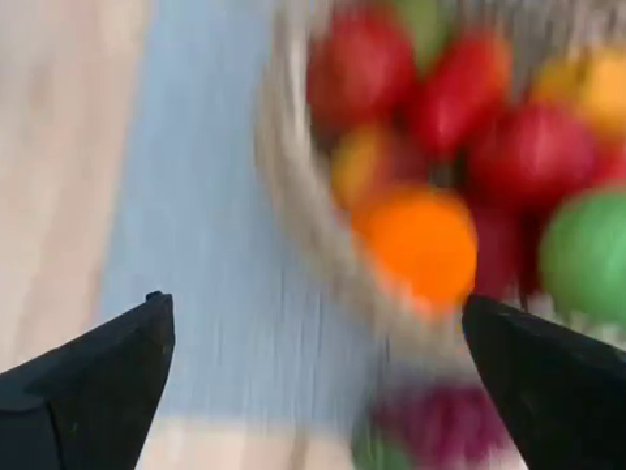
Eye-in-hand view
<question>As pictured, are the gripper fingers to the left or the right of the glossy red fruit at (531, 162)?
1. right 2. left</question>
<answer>2.</answer>
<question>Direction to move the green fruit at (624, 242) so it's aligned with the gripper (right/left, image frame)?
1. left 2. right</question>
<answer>1.</answer>
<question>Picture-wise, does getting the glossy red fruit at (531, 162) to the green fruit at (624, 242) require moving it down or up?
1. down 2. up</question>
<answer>1.</answer>
